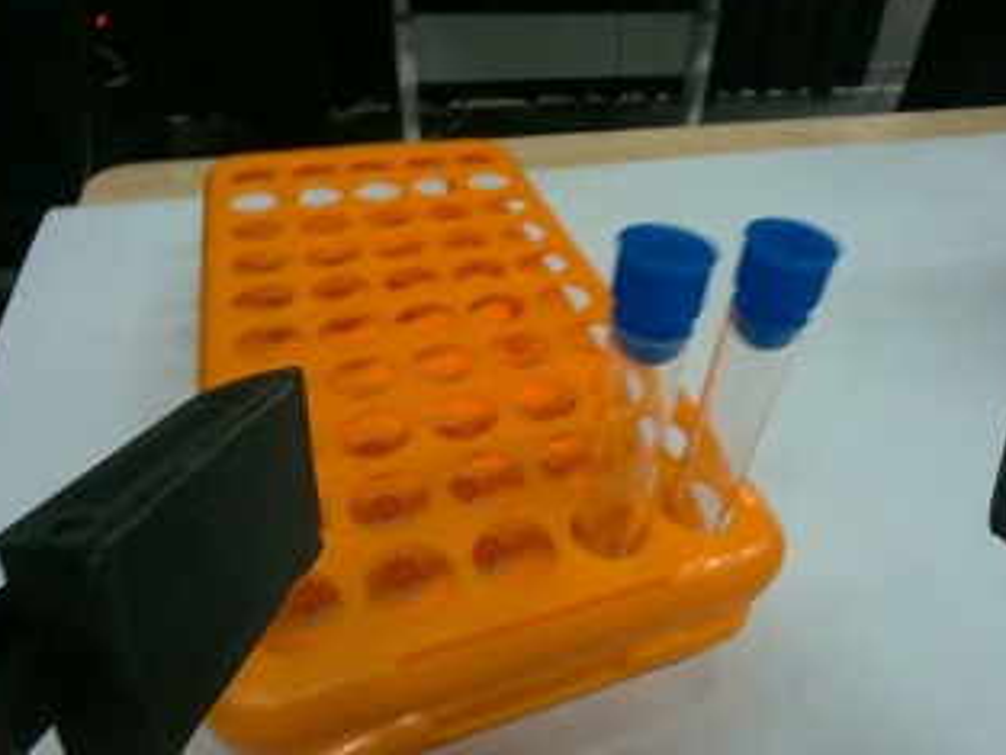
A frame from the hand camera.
For the blue cap near [789, 255] to get to the orange rack near [400, 277], it must be dragged across the image to the left.
Relative to the blue cap near [789, 255], the orange rack near [400, 277] in camera depth is farther.
